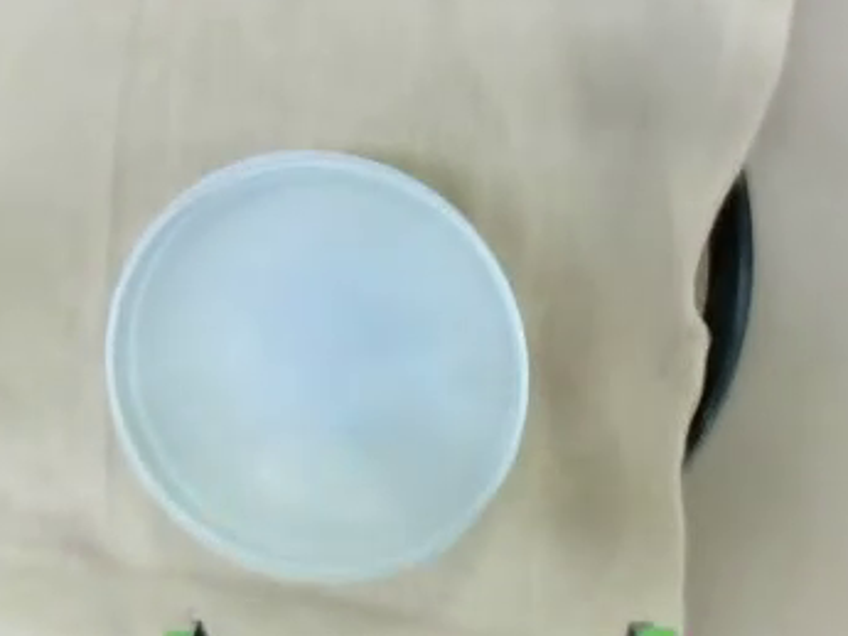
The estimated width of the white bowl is 12.3 cm.
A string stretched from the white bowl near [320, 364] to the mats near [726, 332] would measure 11.6 cm.
